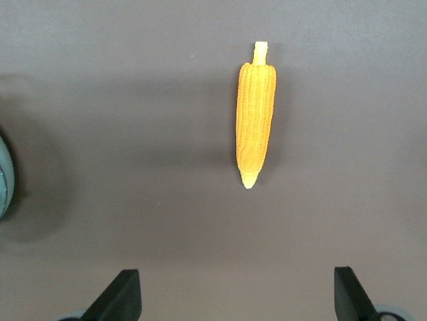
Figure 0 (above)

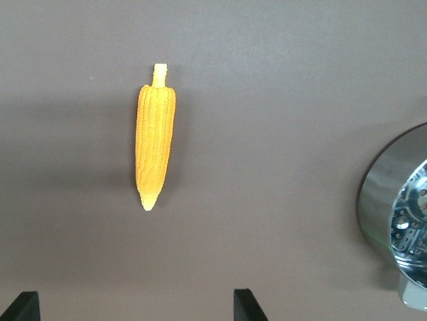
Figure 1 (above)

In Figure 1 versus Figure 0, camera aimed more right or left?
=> right
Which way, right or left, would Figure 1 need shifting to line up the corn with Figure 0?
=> right
